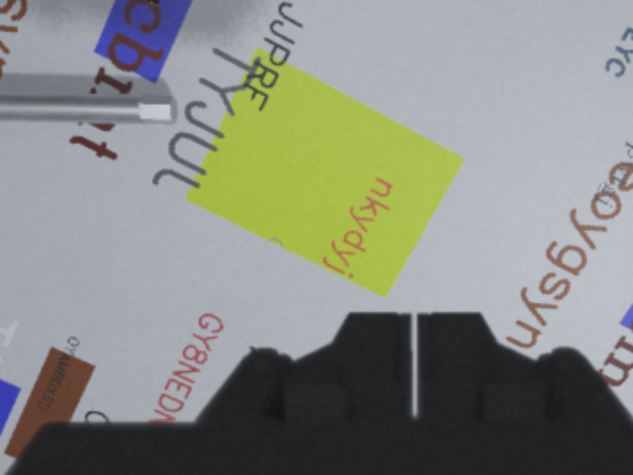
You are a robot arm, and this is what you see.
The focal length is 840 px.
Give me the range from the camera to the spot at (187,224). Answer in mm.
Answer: 295 mm.
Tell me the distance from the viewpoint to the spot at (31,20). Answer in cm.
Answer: 27.9 cm.
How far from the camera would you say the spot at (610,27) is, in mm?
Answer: 263 mm.
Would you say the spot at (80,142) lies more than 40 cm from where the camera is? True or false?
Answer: False.
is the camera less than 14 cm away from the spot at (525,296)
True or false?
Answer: False.
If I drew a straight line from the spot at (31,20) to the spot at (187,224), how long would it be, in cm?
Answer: 7.9 cm.
